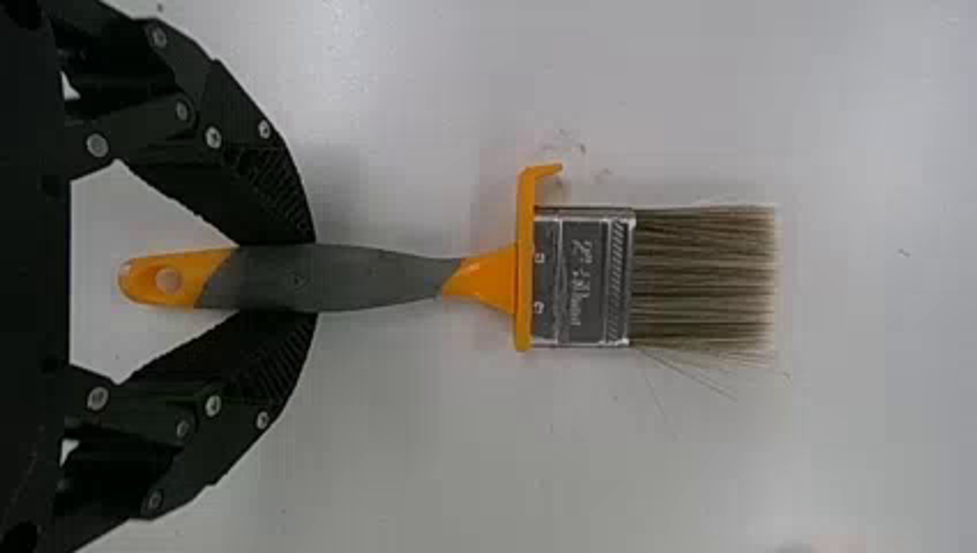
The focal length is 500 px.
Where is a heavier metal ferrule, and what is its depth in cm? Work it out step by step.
Location: (584, 277)
Edge pixels: (582, 347), (585, 209)
Size in the image = √((585 − 582)² + (347 − 209)²) = 138 px
Physical size ≈ 4.7 cm
Distance = focal length × physical size / size in the image = 500 × 4.7 / 138 = 17.0 cm
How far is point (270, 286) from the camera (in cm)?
17.2
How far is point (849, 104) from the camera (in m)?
0.183
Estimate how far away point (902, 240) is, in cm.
18.9
